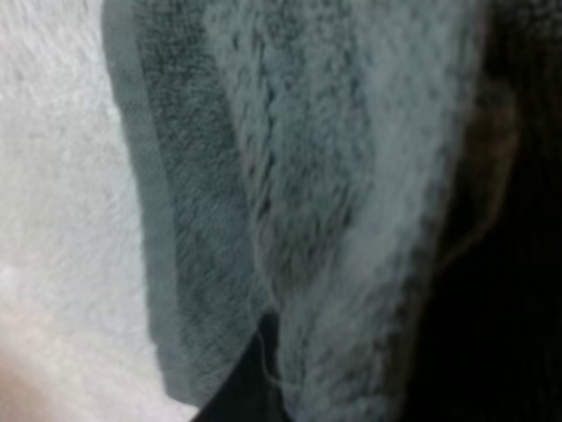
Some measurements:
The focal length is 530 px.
> Work out how far the spot at (97, 256) is from the camera's viewpoint. I need it in centimeters. Roughly is fine.
22
> What's the depth to the spot at (73, 218) (centimeters)? Roughly is fine.
22
> depth from camera for the spot at (5, 127)
I need it in centimeters. Roughly is fine.
26
> Say the depth of the spot at (54, 141). I need it in centimeters. Roughly is fine.
21
> I need to know which of the spot at (76, 56) and the spot at (66, 169) is farther from the camera.
spot at (66, 169)
> How far is the spot at (73, 218) to the spot at (98, 255) (centimeters)? Roughly is fine.
2
> What is the distance between the camera and the spot at (98, 255) (centimeters)? Roughly is fine.
22
